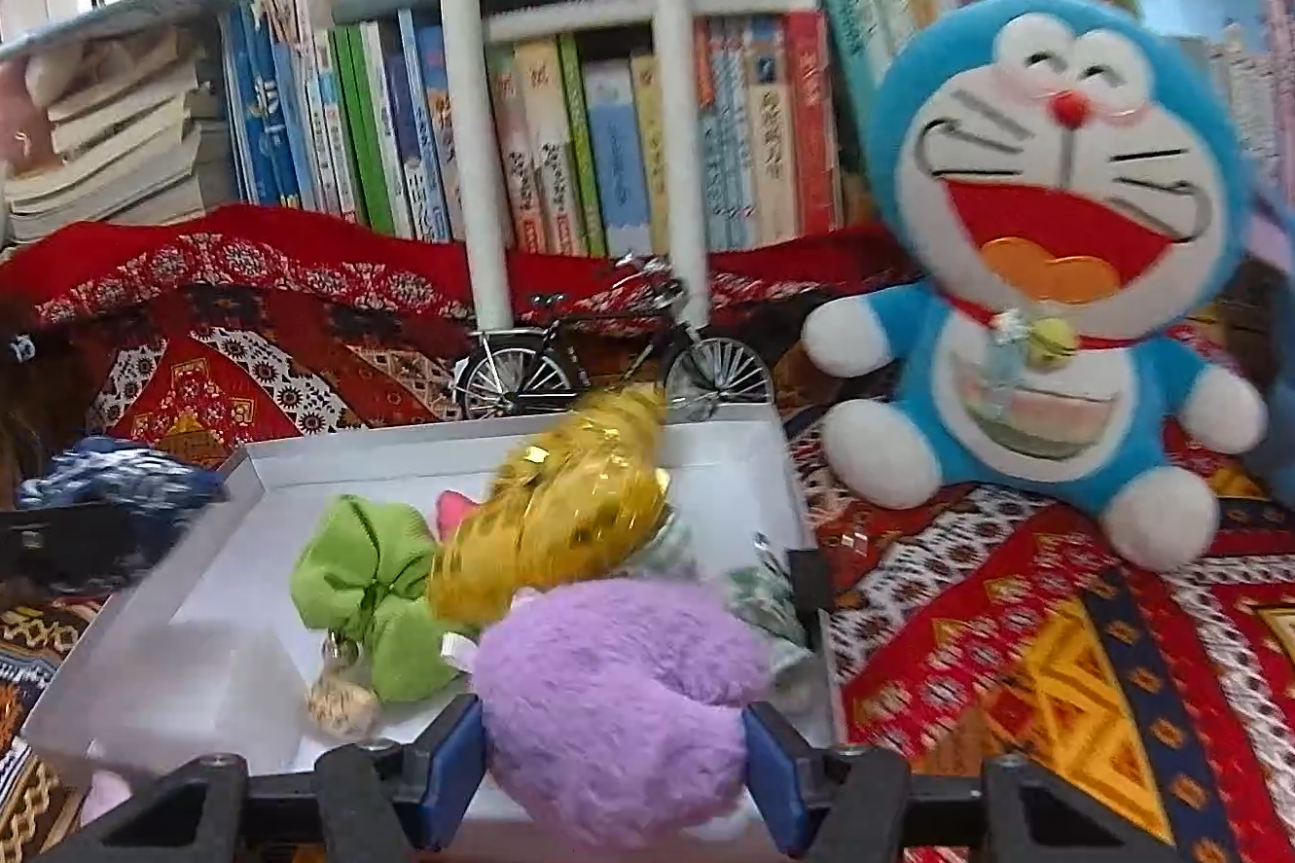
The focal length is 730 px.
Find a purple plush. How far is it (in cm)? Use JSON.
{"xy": [617, 689], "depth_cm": 12.8}
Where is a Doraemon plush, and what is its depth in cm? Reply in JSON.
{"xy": [1055, 158], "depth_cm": 19.7}
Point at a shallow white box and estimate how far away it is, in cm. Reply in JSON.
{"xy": [195, 663], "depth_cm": 21.2}
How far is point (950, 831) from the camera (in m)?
0.08
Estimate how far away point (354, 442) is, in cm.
36.8
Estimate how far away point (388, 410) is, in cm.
43.1
